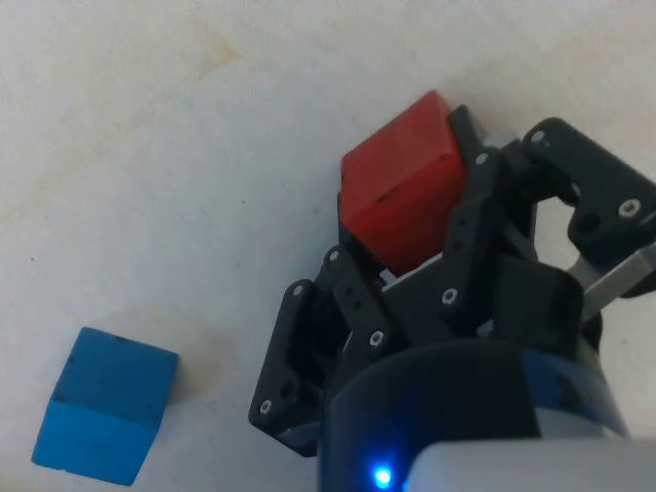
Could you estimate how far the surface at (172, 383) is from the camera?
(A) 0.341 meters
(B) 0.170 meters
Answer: (A) 0.341 meters
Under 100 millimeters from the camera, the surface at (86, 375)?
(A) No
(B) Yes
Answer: (A) No
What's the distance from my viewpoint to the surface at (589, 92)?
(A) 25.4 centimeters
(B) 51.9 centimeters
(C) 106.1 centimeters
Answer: (A) 25.4 centimeters
